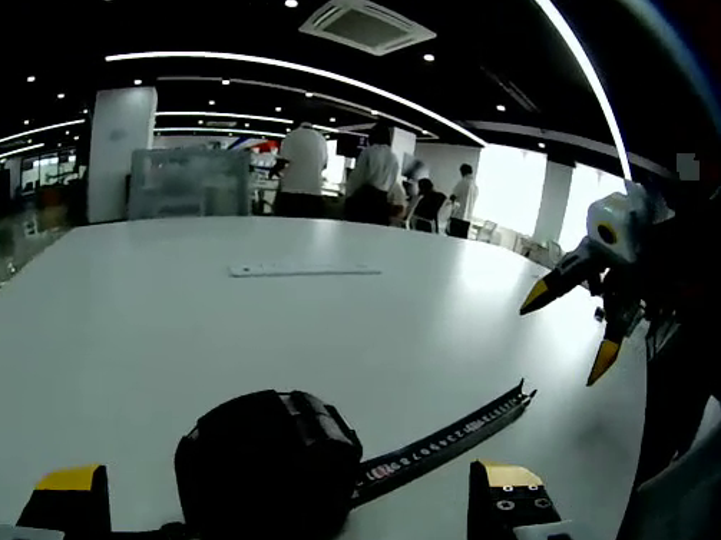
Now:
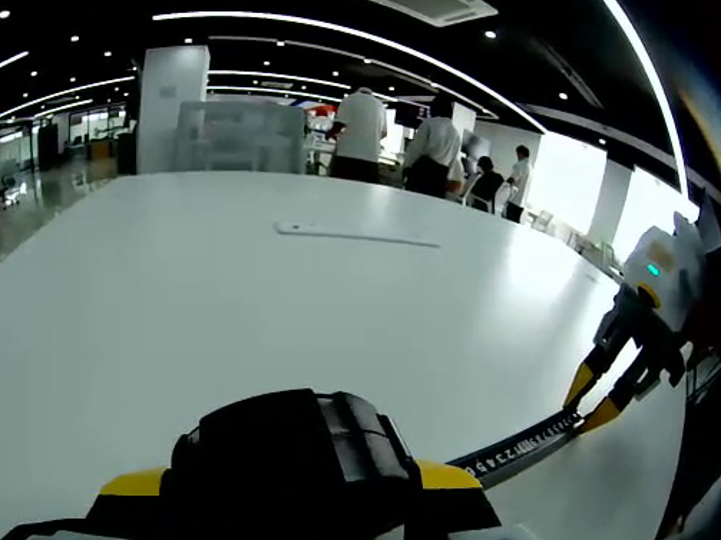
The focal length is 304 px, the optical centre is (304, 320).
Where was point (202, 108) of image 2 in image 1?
[152, 154]
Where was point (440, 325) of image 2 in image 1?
[385, 339]
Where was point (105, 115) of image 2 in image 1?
[55, 160]
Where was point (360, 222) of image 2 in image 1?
[308, 256]
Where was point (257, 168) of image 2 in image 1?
[205, 211]
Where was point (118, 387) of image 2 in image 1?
[110, 415]
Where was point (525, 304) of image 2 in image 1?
[466, 311]
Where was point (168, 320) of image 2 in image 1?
[145, 356]
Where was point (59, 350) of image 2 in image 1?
[49, 388]
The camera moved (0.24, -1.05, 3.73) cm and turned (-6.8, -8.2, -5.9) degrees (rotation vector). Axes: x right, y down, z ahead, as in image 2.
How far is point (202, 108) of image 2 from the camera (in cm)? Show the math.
Same point in image 1: (152, 154)
Lens distortion: too large to triangulate
Depth by eye ≈ 89.5 cm
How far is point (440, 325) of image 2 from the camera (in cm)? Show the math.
Same point in image 1: (385, 339)
Lens distortion: too large to triangulate
Depth by eye ≈ 27.5 cm
